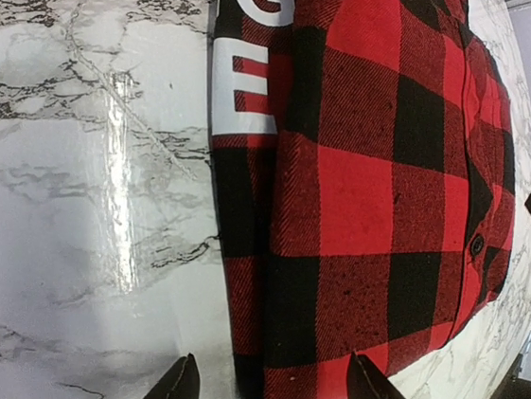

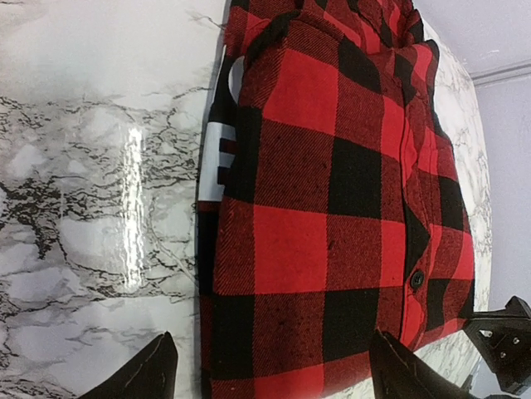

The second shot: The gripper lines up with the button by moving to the right.
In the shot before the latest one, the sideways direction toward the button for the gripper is right.
